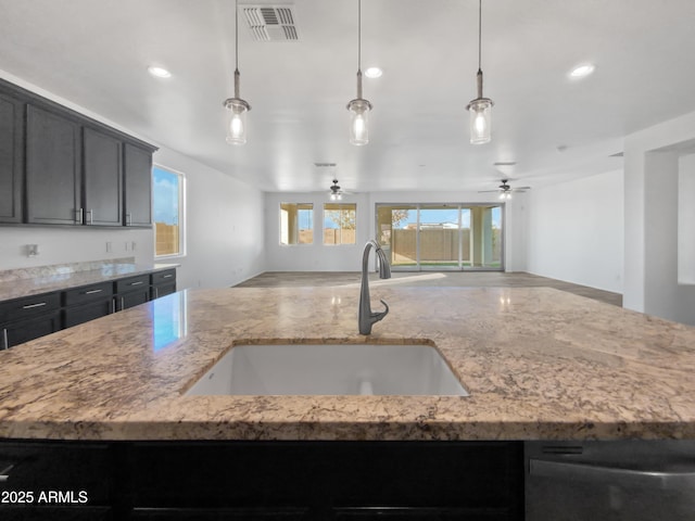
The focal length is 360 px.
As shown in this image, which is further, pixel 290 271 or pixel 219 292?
pixel 290 271

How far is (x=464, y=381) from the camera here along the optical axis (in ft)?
2.49

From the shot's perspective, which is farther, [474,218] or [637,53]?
[474,218]

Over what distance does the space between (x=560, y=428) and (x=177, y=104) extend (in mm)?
4179

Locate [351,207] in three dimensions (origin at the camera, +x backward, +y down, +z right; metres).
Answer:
(-10.99, -1.62, 0.12)

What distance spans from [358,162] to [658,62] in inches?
170

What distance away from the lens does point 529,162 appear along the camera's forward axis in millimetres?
6461

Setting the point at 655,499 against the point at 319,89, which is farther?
the point at 319,89

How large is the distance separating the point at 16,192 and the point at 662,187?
696 cm

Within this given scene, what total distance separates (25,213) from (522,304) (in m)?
3.60

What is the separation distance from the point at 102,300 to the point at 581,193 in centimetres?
926

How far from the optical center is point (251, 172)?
7480 millimetres

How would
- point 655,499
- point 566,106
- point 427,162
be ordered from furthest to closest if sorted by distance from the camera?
1. point 427,162
2. point 566,106
3. point 655,499

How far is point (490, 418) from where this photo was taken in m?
0.60

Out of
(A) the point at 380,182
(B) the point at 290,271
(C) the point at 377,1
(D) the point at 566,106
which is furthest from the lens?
(B) the point at 290,271

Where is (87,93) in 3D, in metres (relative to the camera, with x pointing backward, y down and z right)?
(-3.42, -1.60, -2.49)

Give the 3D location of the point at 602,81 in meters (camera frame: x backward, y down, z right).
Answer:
(-3.15, -1.58, 2.25)

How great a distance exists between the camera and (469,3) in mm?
2061

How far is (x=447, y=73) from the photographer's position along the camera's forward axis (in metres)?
2.95

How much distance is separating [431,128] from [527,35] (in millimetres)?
2132

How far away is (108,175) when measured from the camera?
3.67 metres

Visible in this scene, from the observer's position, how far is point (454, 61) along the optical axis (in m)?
2.74

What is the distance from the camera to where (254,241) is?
1002 cm
